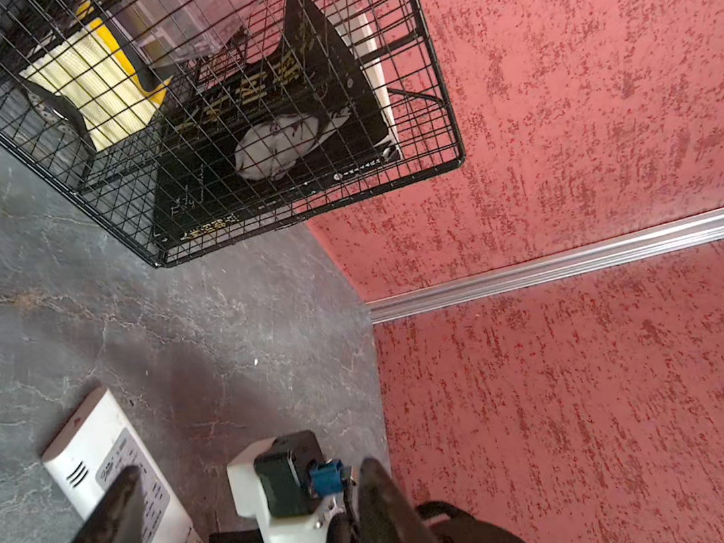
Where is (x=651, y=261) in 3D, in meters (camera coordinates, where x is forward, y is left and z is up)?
(0.935, -0.480, 0.024)

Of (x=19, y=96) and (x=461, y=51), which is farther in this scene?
(x=461, y=51)

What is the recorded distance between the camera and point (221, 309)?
1.443 feet

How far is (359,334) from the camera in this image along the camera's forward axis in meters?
0.884

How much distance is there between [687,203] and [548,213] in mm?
208

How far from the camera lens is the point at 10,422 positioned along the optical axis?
211mm

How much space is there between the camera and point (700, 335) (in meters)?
0.864

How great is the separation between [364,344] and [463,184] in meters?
0.323

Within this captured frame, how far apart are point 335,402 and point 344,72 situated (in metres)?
0.468

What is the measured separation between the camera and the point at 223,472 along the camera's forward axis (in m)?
0.383

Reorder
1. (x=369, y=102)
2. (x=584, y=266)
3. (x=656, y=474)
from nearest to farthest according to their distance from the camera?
(x=369, y=102) → (x=656, y=474) → (x=584, y=266)

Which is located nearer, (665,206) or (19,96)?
(19,96)

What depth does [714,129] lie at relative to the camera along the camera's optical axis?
74.4 cm

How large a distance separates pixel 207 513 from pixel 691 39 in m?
0.702

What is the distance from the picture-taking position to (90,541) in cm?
6.8

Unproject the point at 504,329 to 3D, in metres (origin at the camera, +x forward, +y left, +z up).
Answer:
(0.959, -0.251, -0.097)

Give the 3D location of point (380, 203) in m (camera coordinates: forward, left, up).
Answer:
(0.779, -0.023, 0.109)

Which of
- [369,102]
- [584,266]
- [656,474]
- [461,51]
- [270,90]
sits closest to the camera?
[369,102]

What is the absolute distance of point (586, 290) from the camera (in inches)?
37.24

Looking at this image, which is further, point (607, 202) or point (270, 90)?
point (607, 202)

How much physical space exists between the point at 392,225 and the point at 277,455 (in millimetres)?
617

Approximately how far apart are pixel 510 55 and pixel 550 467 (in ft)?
1.951

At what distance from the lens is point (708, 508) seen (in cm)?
76.7
